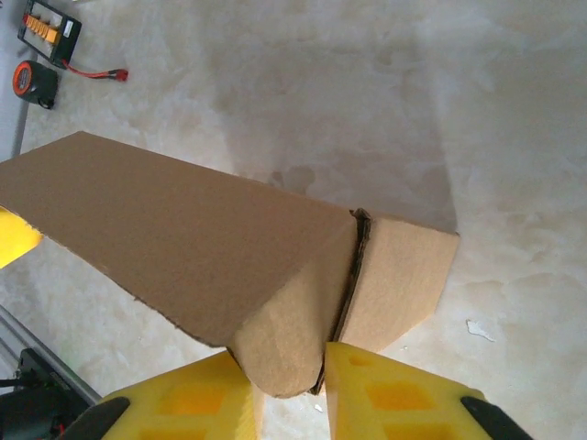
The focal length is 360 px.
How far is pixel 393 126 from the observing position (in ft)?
0.804

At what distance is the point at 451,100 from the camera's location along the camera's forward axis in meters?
0.226

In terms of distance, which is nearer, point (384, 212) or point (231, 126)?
point (384, 212)

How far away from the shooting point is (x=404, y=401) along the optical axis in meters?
0.068

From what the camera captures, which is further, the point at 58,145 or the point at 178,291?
the point at 58,145

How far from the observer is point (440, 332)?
220 mm

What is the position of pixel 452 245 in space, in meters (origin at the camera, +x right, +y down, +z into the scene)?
(0.090, 0.012, 0.205)

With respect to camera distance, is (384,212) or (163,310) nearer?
(163,310)

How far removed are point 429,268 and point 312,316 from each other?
0.104 meters

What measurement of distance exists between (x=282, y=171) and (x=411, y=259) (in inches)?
6.73

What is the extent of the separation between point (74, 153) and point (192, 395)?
0.123 metres

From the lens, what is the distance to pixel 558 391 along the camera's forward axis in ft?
0.616

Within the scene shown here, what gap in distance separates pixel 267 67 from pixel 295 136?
71 millimetres

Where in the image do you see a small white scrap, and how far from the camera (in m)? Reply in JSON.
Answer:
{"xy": [479, 328], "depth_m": 0.209}

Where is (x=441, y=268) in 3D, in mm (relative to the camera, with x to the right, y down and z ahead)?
(82, 24, 198)

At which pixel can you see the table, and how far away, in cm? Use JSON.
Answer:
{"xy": [459, 111], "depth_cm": 22.3}

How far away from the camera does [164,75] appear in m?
0.380

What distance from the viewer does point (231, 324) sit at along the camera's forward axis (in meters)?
0.065

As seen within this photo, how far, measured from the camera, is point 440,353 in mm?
219
